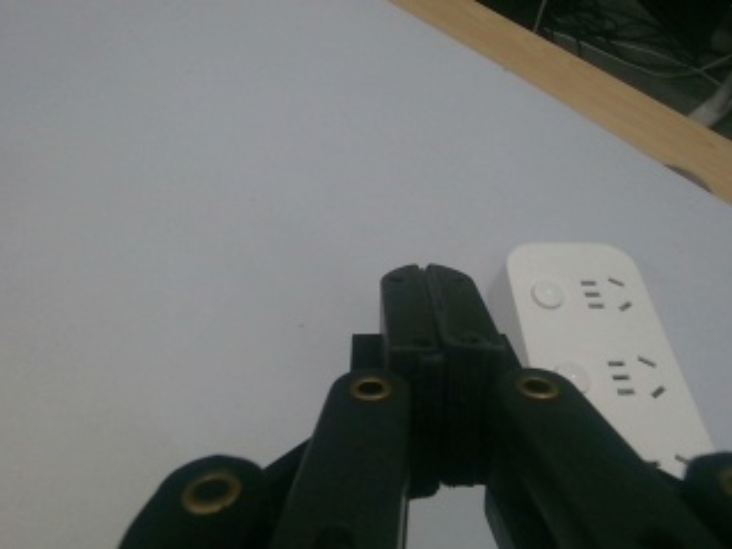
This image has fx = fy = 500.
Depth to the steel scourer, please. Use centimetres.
Not in this picture
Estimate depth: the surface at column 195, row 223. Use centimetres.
28
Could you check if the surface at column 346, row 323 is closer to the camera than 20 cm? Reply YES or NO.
NO
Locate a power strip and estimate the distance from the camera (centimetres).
column 605, row 344, 22 cm
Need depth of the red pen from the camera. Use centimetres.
Red pen not found
